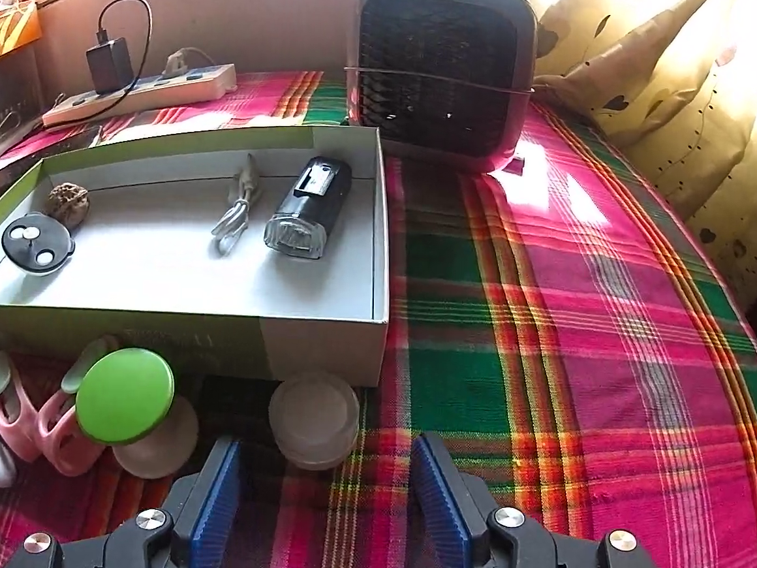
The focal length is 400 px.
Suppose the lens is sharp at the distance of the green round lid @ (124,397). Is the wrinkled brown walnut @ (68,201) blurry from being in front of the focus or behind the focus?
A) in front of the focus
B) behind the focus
B)
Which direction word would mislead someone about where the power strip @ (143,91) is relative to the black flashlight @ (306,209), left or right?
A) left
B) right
B)
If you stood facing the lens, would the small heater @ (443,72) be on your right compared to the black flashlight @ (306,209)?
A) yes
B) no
B)
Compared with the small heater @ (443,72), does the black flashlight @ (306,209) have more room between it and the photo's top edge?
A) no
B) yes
B)
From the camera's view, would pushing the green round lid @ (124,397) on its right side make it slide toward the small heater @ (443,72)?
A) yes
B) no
B)
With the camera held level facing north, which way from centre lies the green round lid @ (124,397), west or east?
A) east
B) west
B)
